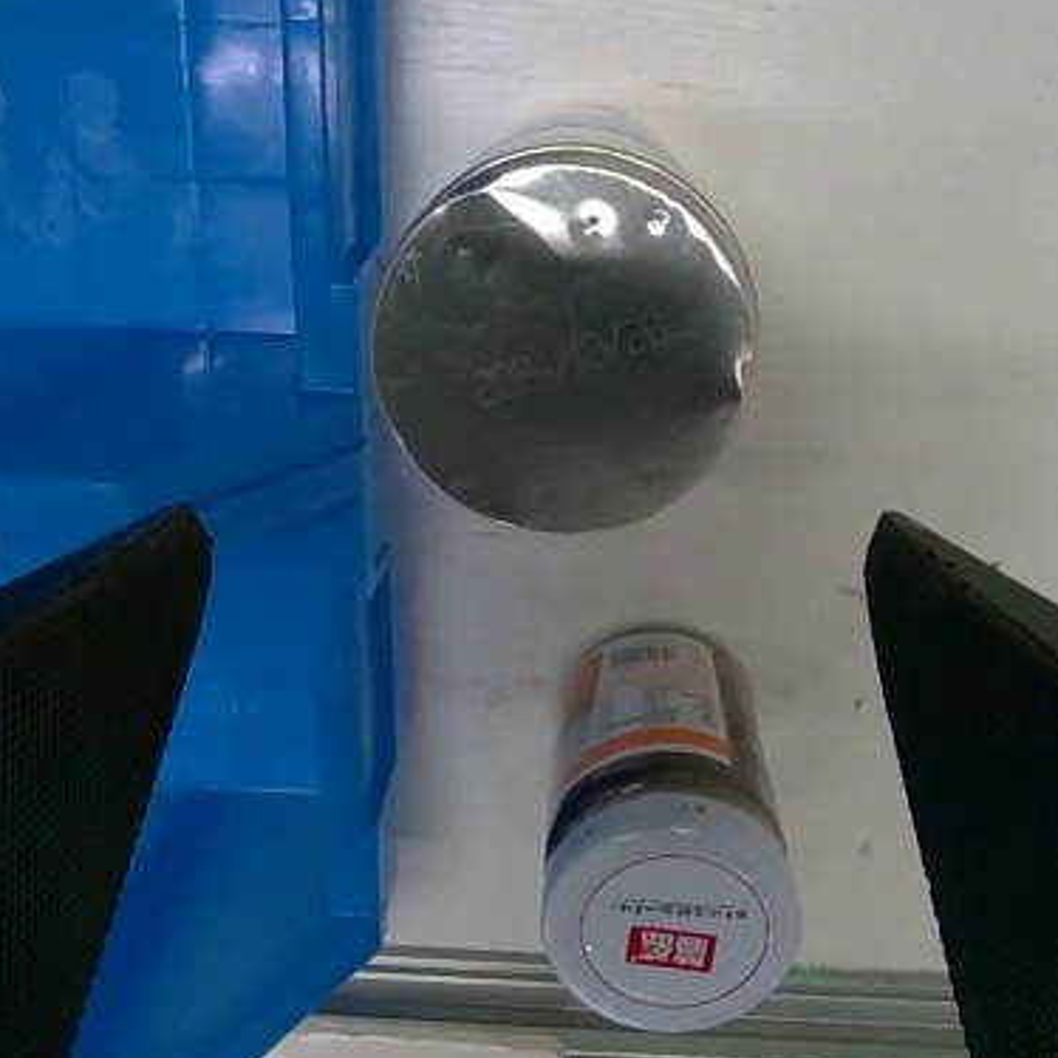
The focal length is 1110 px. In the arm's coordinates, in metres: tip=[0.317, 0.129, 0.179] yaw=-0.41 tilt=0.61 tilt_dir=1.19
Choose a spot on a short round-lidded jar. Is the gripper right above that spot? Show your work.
Short round-lidded jar: at (564, 323)
Spot straight below the gripper: (542, 489)
Error right in the image ≈ 0.003 m
Error up in the image ≈ 0.025 m
Image right, in the arm's axes = (cos(yaw), sin(yaw)) = (cos(-0.41), sin(-0.41)) = (0.917, -0.399)
Image up, in the arm's axes = (-sin(yaw), cos(yaw)) = (0.399, 0.917)
Move = error right × image right + error up × image up = 0.003 × (0.917, -0.399) + 0.025 × (0.399, 0.917) = (0.013, 0.022) m
Target = tip + move = (0.317, 0.129) + (0.013, 0.022) = (0.330, 0.151) m
Distance to move = √(0.013² + 0.022²) = 0.026 m
Lined up (within 0.02 m)? 0.026 ≥ 0.02, so no
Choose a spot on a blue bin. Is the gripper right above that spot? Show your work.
Blue bin: at (29, 57)
Spot straight below the gripper: (542, 489)
Error right in the image ≈ -0.145 m
Error up in the image ≈ 0.067 m
Image right, in the arm's axes = (cos(yaw), sin(yaw)) = (cos(-0.41), sin(-0.41)) = (0.917, -0.399)
Image up, in the arm's axes = (-sin(yaw), cos(yaw)) = (0.399, 0.917)
Move = error right × image right + error up × image up = -0.145 × (0.917, -0.399) + 0.067 × (0.399, 0.917) = (-0.106, 0.119) m
Target = tip + move = (0.317, 0.129) + (-0.106, 0.119) = (0.211, 0.248) m
Distance to move = √((-0.106)² + 0.119²) = 0.159 m
Lined up (within 0.02 m)? 0.159 ≥ 0.02, so no
